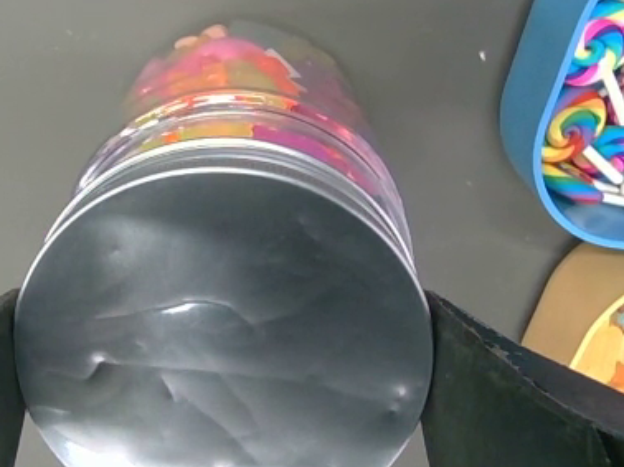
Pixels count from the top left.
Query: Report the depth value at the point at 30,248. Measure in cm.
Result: 24.9 cm
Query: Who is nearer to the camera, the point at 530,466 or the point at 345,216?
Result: the point at 530,466
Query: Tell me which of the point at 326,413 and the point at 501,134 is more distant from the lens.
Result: the point at 501,134
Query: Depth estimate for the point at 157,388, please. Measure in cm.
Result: 12.5 cm
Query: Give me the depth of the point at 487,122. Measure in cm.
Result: 23.9 cm
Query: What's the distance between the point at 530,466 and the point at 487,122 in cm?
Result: 16.6 cm
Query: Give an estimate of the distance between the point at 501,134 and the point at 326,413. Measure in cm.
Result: 14.8 cm
